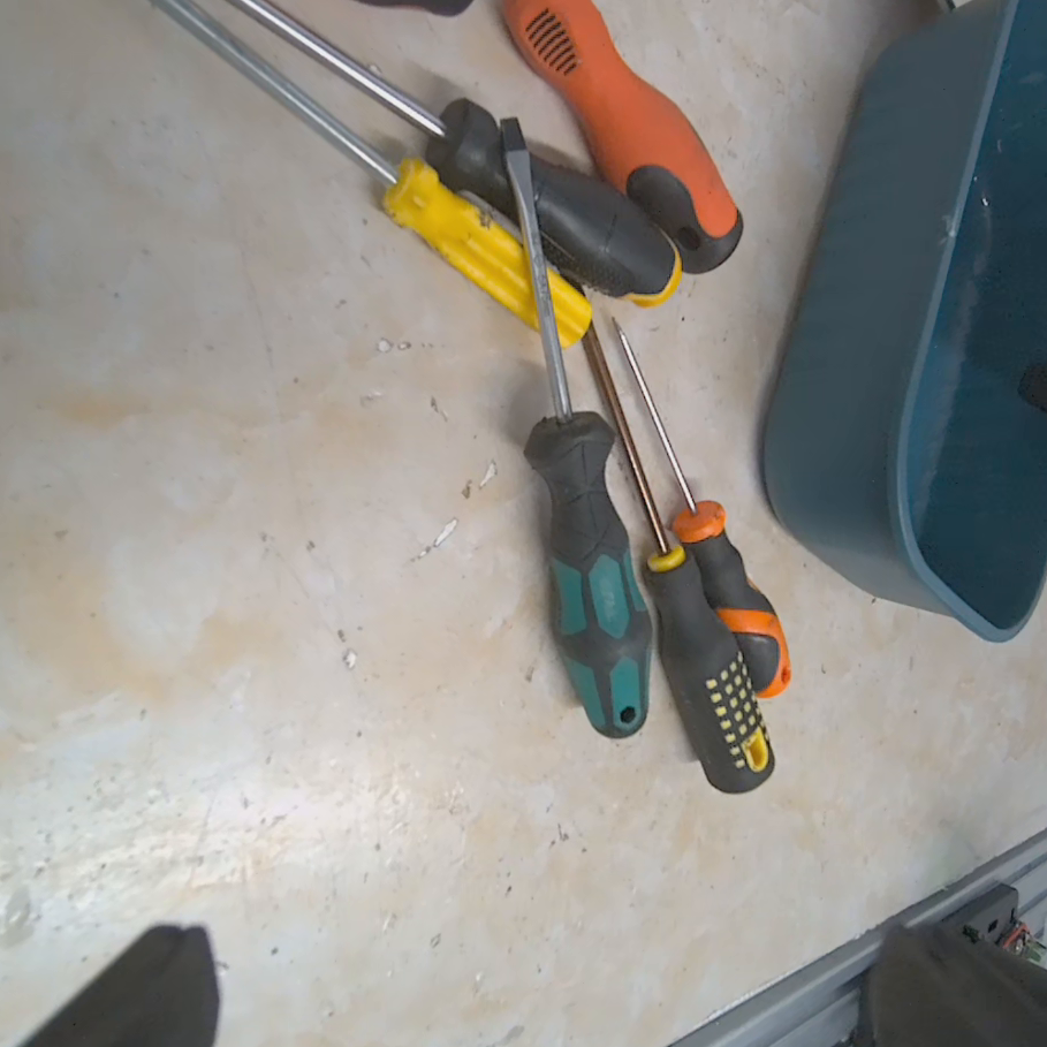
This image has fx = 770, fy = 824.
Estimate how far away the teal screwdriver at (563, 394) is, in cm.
21.2
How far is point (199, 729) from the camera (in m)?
0.184
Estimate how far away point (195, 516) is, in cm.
18.0
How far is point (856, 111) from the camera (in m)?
0.341
